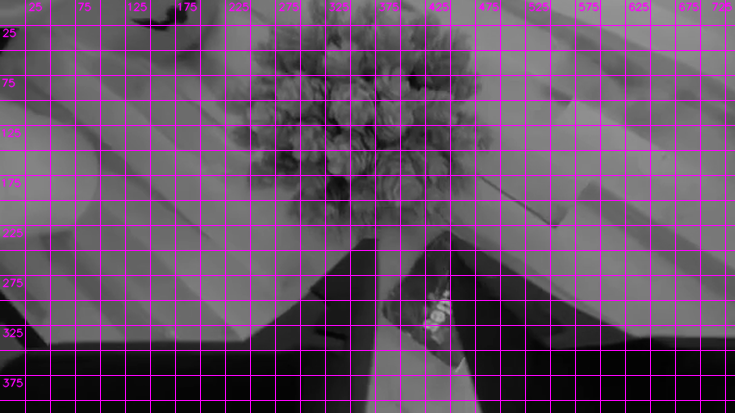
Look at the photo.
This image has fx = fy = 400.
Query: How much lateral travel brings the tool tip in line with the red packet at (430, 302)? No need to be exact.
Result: 22 mm to the right
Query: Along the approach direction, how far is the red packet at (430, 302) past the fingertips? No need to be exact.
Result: approx. 151 mm
